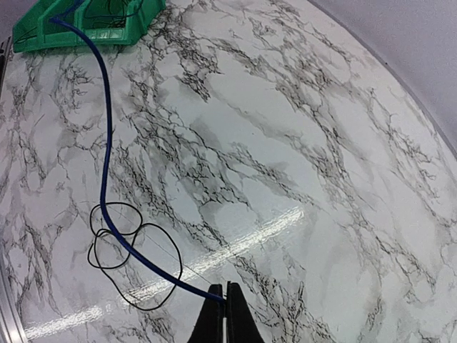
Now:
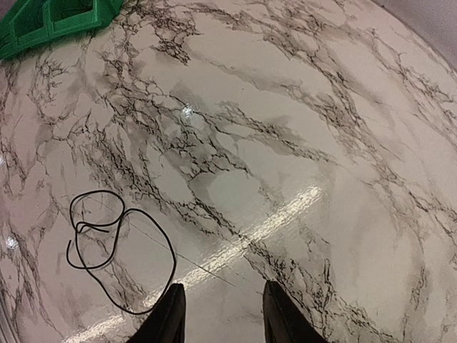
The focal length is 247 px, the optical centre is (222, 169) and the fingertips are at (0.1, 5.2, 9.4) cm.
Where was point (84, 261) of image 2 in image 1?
[100, 261]
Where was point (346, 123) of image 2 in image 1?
[333, 174]
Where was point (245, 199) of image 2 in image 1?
[244, 227]
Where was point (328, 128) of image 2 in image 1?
[318, 177]
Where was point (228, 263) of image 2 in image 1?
[224, 276]
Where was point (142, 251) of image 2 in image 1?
[154, 259]
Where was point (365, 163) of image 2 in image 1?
[343, 209]
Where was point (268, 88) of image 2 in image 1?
[273, 136]
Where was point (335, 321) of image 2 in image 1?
[303, 331]
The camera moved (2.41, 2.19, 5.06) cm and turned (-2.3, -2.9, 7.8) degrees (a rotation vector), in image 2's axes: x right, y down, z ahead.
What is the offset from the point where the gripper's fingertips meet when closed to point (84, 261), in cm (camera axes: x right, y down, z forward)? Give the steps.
Match in image 1: (100, 261)
Lens distortion: too large to triangulate
Depth by eye ~ 21.2 cm
Right of the camera ~ -14.0 cm
Down from the camera ~ 9.3 cm
From the fingertips = (right, down, depth) - fingertips = (-14.0, 9.3, 21.2) - (0.1, 5.2, 9.4) = (-14.1, 4.1, 11.8) cm
Between the fingers? no
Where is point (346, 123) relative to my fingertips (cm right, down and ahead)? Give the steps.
Match in image 1: (333, 174)
Lens distortion: too large to triangulate
Depth by eye ~ 22.2 cm
Right of the camera ~ 12.4 cm
Down from the camera ~ -4.6 cm
From the fingertips = (right, down, depth) - fingertips = (12.4, -4.6, 22.2) - (0.1, 5.2, 9.4) = (12.3, -9.8, 12.8) cm
Between the fingers? no
